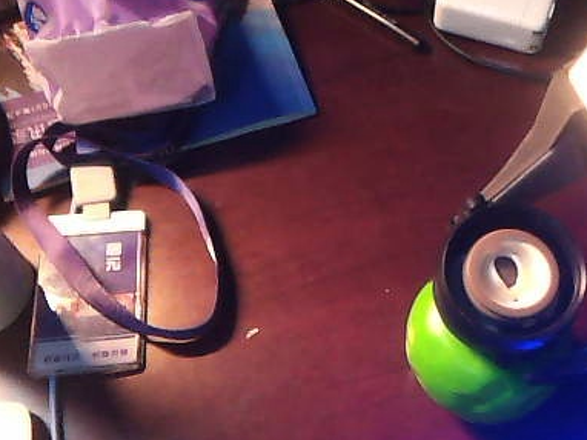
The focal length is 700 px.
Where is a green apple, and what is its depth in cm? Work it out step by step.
Position in the image: (463, 366)
Edges: (408, 319), (517, 417)
Size in pixels = sqrt((517 - 408)**2 + (417 - 319)**2) = 147 px
Real size ~ 6.9 cm
Distance = focal length * real size / size in pixels = 700 * 6.9 / 147 = 32.9 cm
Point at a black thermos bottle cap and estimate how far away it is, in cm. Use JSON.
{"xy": [514, 276], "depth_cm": 29.7}
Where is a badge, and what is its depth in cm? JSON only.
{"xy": [86, 305], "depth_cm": 40.5}
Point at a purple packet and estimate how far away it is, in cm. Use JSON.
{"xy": [109, 6], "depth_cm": 39.3}
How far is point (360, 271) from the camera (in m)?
0.419
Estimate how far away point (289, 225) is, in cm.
43.6
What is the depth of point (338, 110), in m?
0.480
